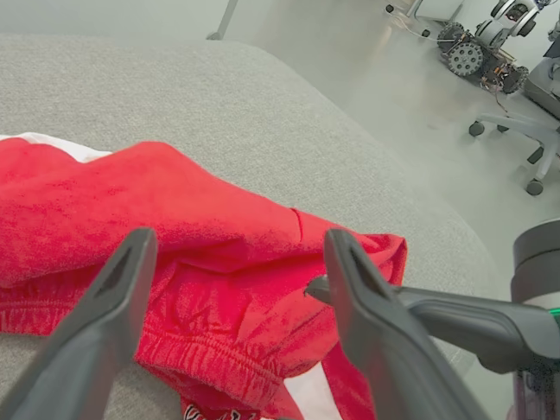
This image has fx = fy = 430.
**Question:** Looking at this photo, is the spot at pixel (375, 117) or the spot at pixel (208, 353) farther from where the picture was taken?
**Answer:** spot at pixel (375, 117)

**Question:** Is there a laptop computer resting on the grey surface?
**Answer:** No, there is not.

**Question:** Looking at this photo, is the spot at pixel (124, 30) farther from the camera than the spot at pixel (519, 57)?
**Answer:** No

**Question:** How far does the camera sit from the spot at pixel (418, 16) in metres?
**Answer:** 2.95

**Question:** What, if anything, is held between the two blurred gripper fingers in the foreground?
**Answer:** The two fingers are apart and do not appear to be gripping anything.

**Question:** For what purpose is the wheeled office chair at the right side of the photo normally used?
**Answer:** It is normally used for sitting at a desk or table.

